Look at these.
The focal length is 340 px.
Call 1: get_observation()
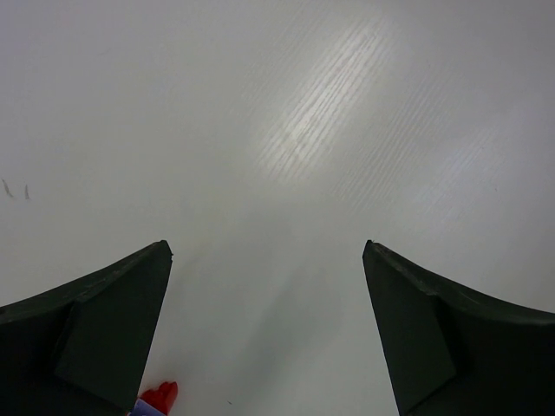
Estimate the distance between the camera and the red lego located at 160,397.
283 mm
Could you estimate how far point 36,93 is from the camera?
290 mm
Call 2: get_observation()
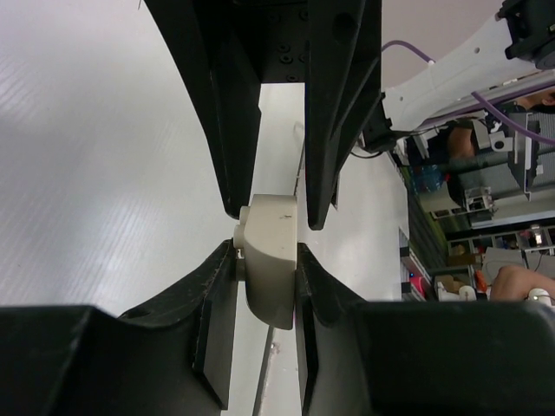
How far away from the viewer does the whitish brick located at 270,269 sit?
117 mm
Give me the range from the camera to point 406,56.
797 mm
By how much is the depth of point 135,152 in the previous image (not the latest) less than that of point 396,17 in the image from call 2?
431 mm
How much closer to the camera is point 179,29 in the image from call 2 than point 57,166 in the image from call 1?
169 mm
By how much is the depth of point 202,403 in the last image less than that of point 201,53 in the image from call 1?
216 mm
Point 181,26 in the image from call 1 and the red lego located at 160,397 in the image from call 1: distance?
317 mm
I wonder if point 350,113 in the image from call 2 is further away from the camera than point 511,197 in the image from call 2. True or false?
False
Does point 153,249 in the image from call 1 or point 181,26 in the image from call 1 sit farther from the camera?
Point 181,26 in the image from call 1
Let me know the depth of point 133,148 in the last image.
309 mm
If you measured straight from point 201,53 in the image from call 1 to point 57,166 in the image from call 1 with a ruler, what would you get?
160 mm
